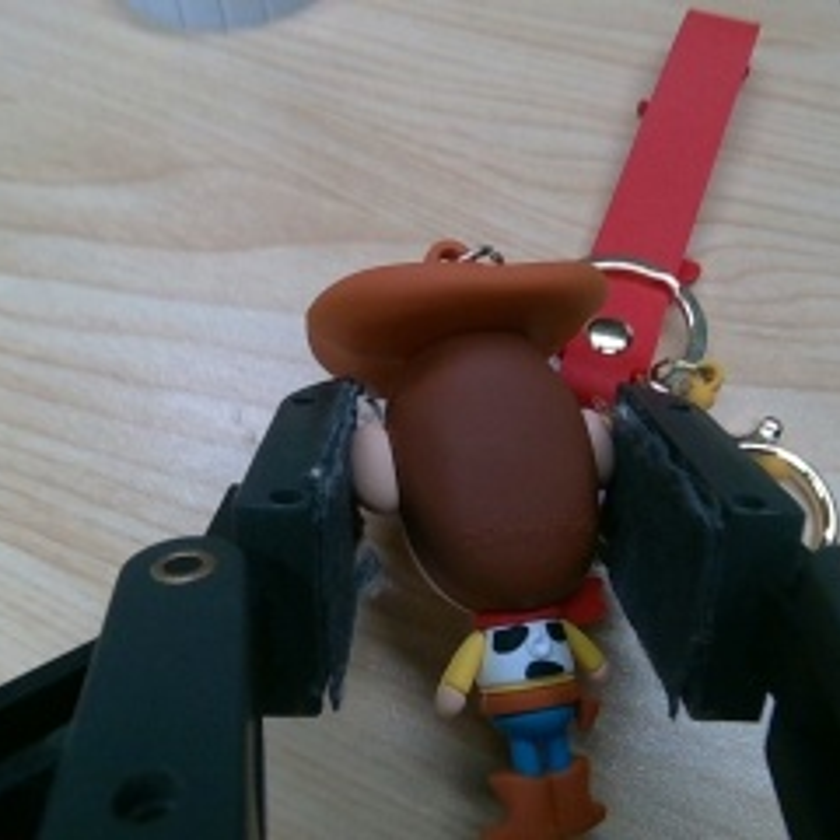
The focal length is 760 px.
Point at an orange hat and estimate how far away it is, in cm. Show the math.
Position in the image: (393, 306)
Opposite edges: (313, 343), (599, 273)
Size in the image = √((599 − 313)² + (343 − 273)²) = 294 px
Real size ≈ 3.5 cm
Depth = focal length × real size / size in the image = 760 × 3.5 / 294 = 9.0 cm
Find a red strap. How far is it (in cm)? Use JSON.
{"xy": [687, 113], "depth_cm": 15.2}
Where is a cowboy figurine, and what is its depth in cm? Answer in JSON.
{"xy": [481, 456], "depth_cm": 8.4}
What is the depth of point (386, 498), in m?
0.089
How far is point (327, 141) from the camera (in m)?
0.162
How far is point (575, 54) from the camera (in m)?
0.179
